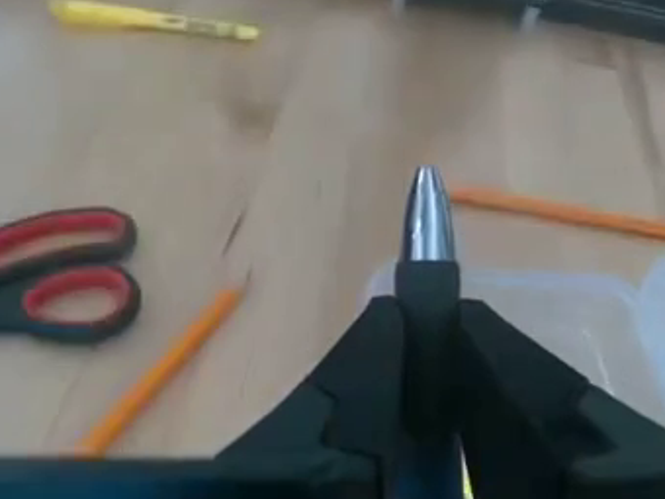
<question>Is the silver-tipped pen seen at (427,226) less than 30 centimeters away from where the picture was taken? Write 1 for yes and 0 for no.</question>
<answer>1</answer>
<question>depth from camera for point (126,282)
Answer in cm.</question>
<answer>28.2 centimeters</answer>
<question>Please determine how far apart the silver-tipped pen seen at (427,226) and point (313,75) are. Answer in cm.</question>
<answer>33.2 centimeters</answer>
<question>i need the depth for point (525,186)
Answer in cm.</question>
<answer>37.2 centimeters</answer>
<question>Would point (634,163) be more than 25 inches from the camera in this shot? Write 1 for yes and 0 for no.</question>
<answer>0</answer>
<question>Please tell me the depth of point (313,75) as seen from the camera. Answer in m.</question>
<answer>0.420 meters</answer>
